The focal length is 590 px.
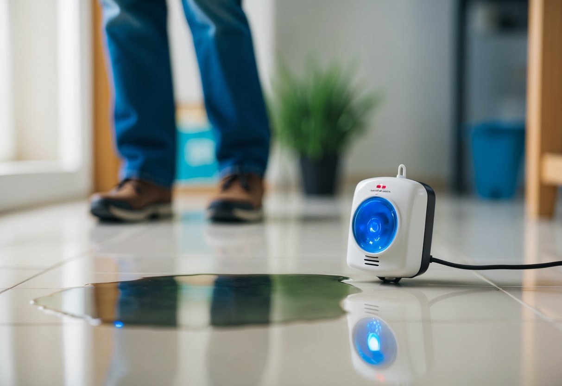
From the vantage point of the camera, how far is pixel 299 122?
2.76 m

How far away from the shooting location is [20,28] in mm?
2162

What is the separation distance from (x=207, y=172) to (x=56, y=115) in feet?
2.44

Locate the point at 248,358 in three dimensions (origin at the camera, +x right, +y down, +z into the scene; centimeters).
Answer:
(-3, 13, 47)

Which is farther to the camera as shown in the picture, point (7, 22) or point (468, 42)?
point (468, 42)

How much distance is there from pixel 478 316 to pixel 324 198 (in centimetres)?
193

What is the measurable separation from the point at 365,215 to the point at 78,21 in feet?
6.28

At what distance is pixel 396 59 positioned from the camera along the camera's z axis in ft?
10.7

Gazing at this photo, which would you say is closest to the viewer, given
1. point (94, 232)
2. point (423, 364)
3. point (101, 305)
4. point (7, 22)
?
point (423, 364)

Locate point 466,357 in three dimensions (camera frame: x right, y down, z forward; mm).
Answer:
(151, 134, 480)

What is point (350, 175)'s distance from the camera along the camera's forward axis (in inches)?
129

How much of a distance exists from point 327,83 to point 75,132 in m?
1.14

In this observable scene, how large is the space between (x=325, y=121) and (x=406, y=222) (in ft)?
6.76

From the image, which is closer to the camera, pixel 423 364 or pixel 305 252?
pixel 423 364

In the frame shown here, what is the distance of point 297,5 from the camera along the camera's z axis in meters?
3.23

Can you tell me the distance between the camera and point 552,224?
1.50 m

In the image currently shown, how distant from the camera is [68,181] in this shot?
2.23m

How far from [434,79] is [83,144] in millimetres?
1908

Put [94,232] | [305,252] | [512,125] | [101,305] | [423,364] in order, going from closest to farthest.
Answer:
1. [423,364]
2. [101,305]
3. [305,252]
4. [94,232]
5. [512,125]

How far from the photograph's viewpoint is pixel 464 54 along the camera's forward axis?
9.96 ft

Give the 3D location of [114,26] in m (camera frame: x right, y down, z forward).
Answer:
(-0.41, -0.41, 1.45)

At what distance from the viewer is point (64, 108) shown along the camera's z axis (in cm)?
229
